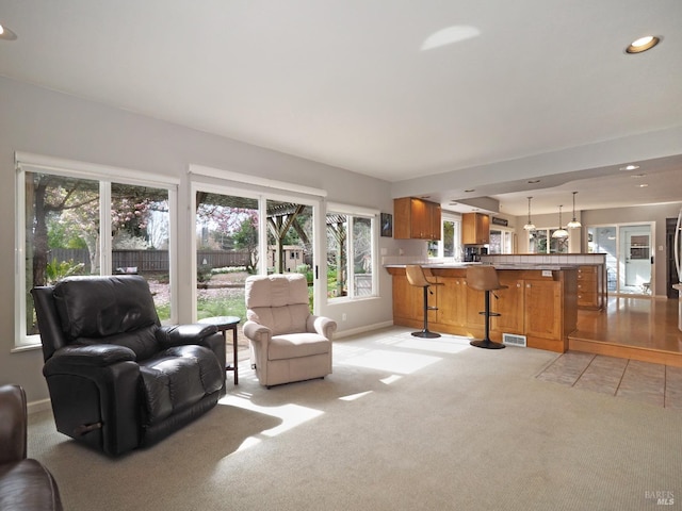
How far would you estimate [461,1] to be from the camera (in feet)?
6.37

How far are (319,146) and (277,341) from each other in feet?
7.90

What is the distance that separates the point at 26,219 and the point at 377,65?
2958mm

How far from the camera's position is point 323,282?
17.1 feet

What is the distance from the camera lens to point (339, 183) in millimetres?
5480

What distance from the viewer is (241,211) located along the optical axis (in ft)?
14.2

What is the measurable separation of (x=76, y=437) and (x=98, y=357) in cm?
57

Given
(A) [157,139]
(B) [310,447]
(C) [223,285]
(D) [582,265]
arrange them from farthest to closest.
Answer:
(D) [582,265], (C) [223,285], (A) [157,139], (B) [310,447]

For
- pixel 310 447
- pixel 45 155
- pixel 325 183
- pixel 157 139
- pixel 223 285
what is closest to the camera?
pixel 310 447

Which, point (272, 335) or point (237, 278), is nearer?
point (272, 335)

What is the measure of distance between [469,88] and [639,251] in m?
9.49

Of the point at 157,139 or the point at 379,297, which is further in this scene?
the point at 379,297

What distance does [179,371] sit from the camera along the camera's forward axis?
8.00 ft

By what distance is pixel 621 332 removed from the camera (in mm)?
4930

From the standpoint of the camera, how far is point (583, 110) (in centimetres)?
337

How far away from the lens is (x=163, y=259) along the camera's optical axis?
3648mm

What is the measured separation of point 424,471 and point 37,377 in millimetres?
2981

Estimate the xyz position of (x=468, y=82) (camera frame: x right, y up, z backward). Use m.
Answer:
(0.98, 1.34, -2.83)

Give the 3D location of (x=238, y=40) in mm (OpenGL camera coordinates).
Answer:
(-642, 1340, -2289)

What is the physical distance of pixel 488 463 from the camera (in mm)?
2096

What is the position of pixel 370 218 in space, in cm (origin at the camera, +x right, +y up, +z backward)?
(49, 61, -613)

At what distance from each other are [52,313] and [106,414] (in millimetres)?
832

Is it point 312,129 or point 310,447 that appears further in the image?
point 312,129
